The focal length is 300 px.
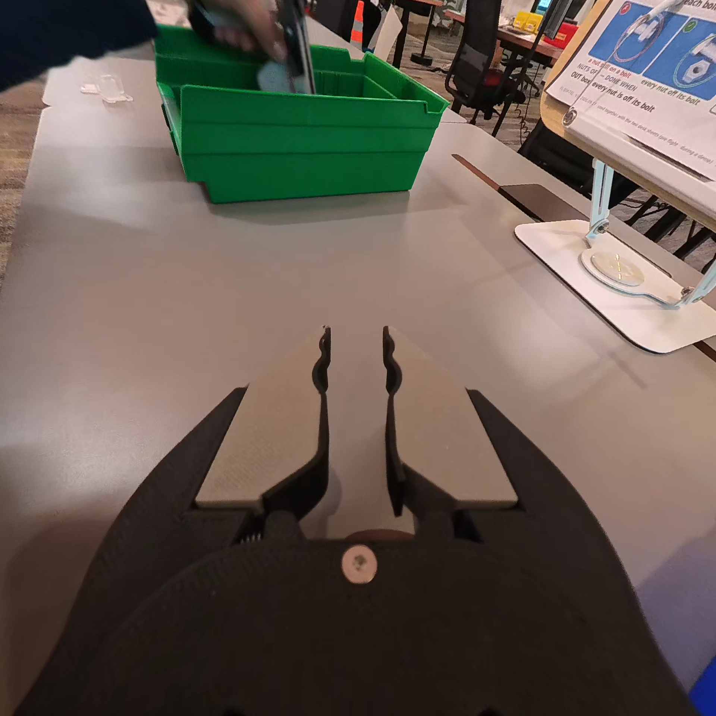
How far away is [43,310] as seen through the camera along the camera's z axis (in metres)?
0.22

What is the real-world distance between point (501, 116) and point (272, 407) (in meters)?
2.52

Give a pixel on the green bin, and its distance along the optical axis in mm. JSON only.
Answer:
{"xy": [298, 155], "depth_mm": 315}

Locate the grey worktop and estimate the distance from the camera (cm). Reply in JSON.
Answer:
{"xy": [194, 290], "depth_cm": 25.1}

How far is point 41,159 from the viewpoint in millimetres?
327

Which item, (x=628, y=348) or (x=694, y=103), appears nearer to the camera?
(x=694, y=103)

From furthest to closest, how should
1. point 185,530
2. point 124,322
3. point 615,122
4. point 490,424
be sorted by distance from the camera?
point 615,122, point 124,322, point 490,424, point 185,530

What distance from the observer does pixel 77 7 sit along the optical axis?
10.05 inches

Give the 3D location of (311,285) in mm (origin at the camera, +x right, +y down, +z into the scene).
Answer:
(-43, -67, 278)

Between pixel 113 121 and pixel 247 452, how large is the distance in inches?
22.29

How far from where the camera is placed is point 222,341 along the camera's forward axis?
8.90 inches

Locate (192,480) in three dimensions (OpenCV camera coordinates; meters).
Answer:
(-0.037, 0.027, 0.067)

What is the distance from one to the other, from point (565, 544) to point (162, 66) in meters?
0.55

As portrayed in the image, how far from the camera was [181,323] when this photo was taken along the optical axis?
0.755ft

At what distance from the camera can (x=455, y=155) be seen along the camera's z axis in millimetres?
543

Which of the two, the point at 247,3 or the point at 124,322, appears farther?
the point at 247,3

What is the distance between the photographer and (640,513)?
199 mm

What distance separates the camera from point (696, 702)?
0.14 meters

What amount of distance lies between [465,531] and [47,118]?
0.63 meters
